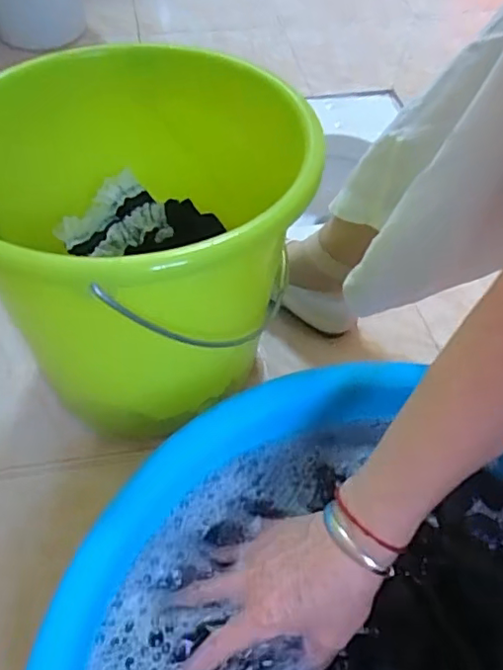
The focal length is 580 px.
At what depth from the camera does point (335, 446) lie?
19.41 inches

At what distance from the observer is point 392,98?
1.061 metres

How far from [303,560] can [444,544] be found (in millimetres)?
119

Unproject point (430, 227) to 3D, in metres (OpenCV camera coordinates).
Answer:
(0.147, -0.089, 0.483)

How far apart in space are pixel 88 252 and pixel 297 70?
75.3 cm

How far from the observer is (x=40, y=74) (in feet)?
1.612

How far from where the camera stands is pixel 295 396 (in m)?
0.479

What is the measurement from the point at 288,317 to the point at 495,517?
1.036ft

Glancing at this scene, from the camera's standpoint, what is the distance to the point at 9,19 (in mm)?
983

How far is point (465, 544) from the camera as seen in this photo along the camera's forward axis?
0.449 m

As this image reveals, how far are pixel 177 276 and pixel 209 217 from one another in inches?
11.96

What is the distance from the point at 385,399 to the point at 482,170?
194 mm

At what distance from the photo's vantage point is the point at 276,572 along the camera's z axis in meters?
0.399

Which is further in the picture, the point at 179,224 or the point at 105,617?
the point at 179,224

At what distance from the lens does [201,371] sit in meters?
0.565

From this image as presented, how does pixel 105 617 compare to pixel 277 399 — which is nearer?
pixel 105 617

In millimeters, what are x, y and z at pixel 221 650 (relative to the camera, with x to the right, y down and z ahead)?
(-20, 200, 391)

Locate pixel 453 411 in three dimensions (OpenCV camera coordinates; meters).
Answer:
(0.114, 0.043, 0.344)

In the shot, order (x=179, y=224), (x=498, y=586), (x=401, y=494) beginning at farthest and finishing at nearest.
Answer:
1. (x=179, y=224)
2. (x=498, y=586)
3. (x=401, y=494)

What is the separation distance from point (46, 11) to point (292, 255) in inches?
28.81

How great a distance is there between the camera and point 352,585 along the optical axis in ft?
1.228

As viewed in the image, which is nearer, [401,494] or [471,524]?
[401,494]

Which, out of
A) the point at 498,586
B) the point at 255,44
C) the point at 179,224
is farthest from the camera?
the point at 255,44
